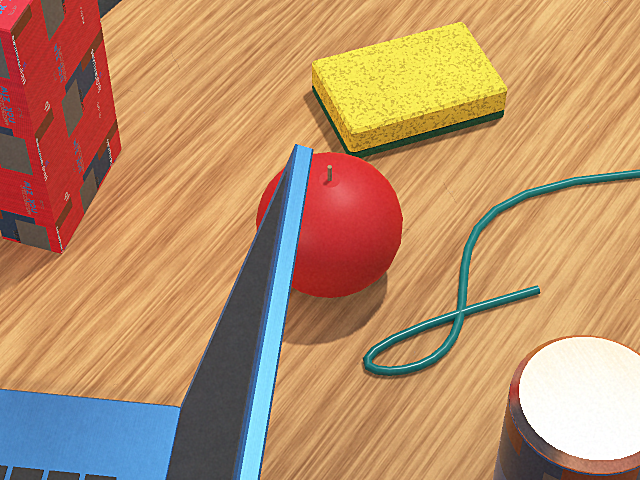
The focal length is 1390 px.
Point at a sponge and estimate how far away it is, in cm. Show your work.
Pixel: (408, 90)
Edges: (325, 113), (491, 65)
Span in pixels = sqrt((491 - 325)^2 + (113 - 65)^2) = 173 px
True span: about 11.0 cm
Depth = focal length * true span / span in pixels = 1390 * 11.0 / 173 = 88.4 cm
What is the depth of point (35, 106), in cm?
73.5
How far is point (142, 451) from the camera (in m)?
0.72
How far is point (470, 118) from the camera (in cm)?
87.9
